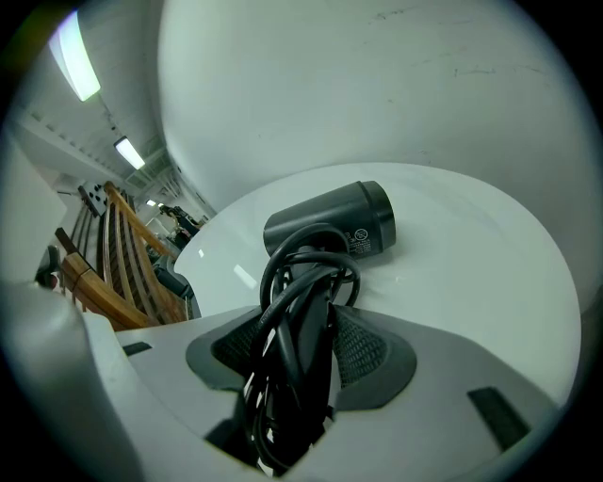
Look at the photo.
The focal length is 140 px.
Question: Find the real distance, not the image one, between the spot at pixel (x=228, y=285) and the spot at pixel (x=307, y=109).
A. 50.1 centimeters
B. 84.3 centimeters
C. 141.9 centimeters
Answer: A

Question: Give the depth of the spot at pixel (x=302, y=308) relative to the camera.
A. 4.0 centimeters
B. 6.1 centimeters
C. 2.7 centimeters
D. 9.2 centimeters
Answer: D

Question: Estimate the camera's range to the spot at pixel (x=183, y=149).
A. 216.7 centimeters
B. 134.2 centimeters
Answer: B

Question: Could you check if the spot at pixel (x=263, y=219) is closer to the camera than 30 centimeters?
A. Yes
B. No
Answer: B

Question: Tell me the distance from the viewpoint to the spot at pixel (x=228, y=285).
A. 11.2 centimeters
B. 5.8 centimeters
C. 21.5 centimeters
Answer: C

Question: Between the spot at pixel (x=218, y=207) and the spot at pixel (x=220, y=282), what's closest to the camera?
A. the spot at pixel (x=218, y=207)
B. the spot at pixel (x=220, y=282)
Answer: B

